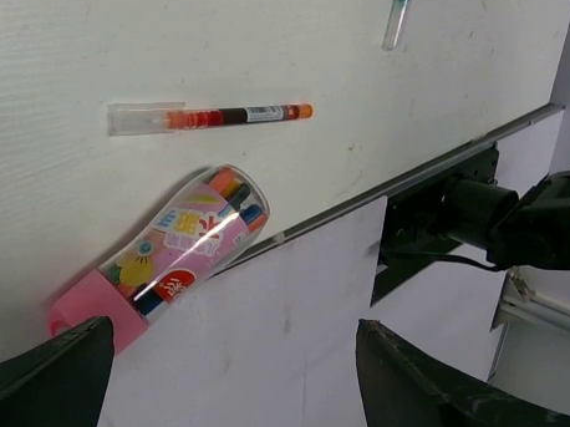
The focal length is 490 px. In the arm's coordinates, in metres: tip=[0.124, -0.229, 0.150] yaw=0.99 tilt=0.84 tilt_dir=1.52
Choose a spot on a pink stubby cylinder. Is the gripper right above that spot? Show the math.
Pink stubby cylinder: pixel (218, 213)
Going straight down, the gripper lands at: (45, 211)
Gap right in the image: about 0.074 m
Gap up in the image: about -0.009 m
Image right, in the arm's axes = (cos(yaw), sin(yaw)) = (cos(0.99), sin(0.99)) = (0.549, 0.836)
Image up, in the arm's axes = (-sin(yaw), cos(yaw)) = (-0.836, 0.549)
Move = gap right * image right + gap up * image up = 0.074 * (0.549, 0.836) + (-0.009) * (-0.836, 0.549) = (0.048, 0.057) m
Target = tip + move = (0.124, -0.229) + (0.048, 0.057) = (0.172, -0.172) m
Length of the move = sqrt(0.048^2 + 0.057^2) = 0.075 m
Lined up (within 0.02 m)? 0.075 >= 0.02, so no
